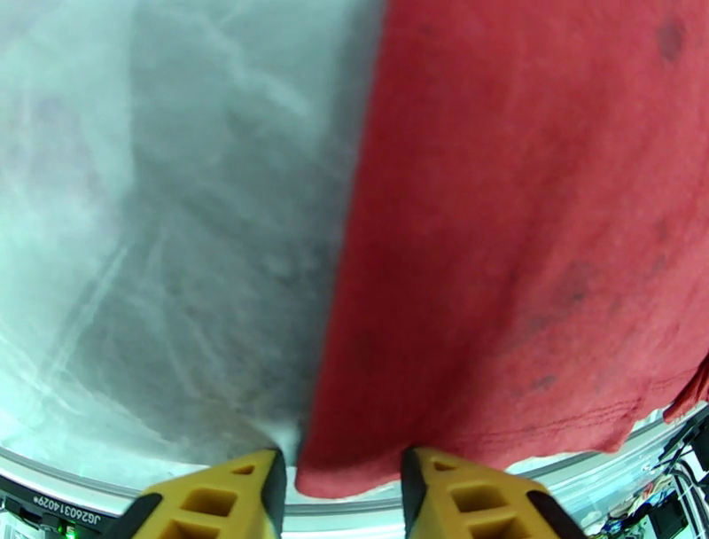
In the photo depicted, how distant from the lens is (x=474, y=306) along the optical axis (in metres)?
0.062

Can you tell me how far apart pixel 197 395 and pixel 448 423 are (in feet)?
0.189

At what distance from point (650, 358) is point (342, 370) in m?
0.099

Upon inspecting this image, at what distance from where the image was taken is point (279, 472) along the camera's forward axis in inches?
3.25

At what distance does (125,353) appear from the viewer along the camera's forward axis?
61 millimetres

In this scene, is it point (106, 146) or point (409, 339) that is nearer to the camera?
point (106, 146)

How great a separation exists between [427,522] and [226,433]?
0.050 m

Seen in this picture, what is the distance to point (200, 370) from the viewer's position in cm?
6.6

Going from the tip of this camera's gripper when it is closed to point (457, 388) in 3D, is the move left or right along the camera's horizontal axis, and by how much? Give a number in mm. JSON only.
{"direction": "right", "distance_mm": 22}

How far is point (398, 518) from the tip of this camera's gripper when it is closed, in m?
0.093

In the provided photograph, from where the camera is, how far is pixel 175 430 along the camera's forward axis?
7.8 cm

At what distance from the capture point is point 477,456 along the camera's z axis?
0.305 ft

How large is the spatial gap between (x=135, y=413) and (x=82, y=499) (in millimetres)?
118

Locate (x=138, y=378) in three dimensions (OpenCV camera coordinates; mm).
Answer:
(-42, 21, 66)

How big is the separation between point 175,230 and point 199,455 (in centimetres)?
6.7

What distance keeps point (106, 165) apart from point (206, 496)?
6.9 cm

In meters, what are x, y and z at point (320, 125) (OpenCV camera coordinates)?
(-0.003, -0.019, 0.043)

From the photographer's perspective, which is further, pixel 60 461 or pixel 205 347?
pixel 60 461

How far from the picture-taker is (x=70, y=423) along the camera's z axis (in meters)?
0.075

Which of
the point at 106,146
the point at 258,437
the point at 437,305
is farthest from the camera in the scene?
the point at 258,437

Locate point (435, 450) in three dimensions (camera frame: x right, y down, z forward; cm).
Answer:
(2.2, 4.2, 8.2)

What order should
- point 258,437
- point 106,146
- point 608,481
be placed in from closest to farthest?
1. point 106,146
2. point 258,437
3. point 608,481

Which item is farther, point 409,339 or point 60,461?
point 60,461

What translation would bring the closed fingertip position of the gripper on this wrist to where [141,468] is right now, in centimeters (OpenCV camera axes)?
(-6.6, 1.1, 0.0)

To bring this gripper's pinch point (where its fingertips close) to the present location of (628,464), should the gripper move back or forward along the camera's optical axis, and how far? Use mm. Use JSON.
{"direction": "forward", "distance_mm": 122}

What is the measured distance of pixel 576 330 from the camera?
0.070 meters

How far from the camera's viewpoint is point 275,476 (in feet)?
0.258
